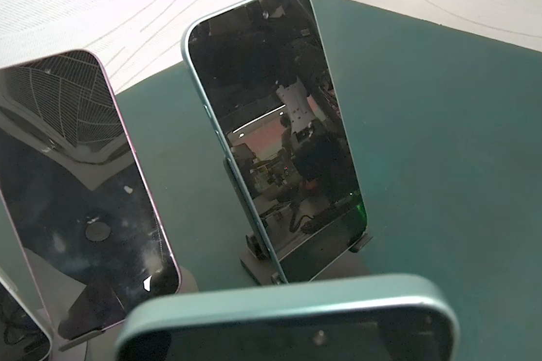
Prompt: Say the depth of the phone at pixel (x=254, y=49). A rough figure will do. Tell me briefly.
Response: Roughly 15 cm from the viewpoint.

Prompt: I'm curious how long the phone at pixel (x=254, y=49) is. A rough figure will do. Answer in a sentence.
Response: I'd guess 14 cm.

